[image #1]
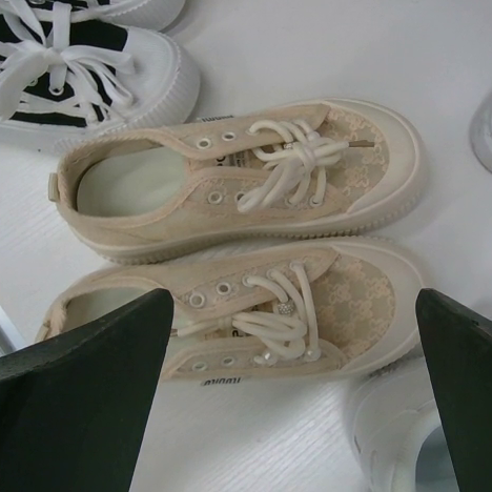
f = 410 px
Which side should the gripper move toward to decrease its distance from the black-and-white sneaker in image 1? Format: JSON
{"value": "left"}
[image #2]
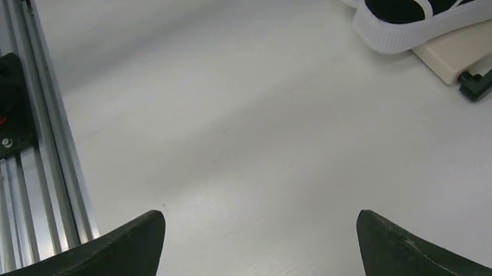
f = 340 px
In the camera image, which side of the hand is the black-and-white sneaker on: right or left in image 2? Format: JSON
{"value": "right"}
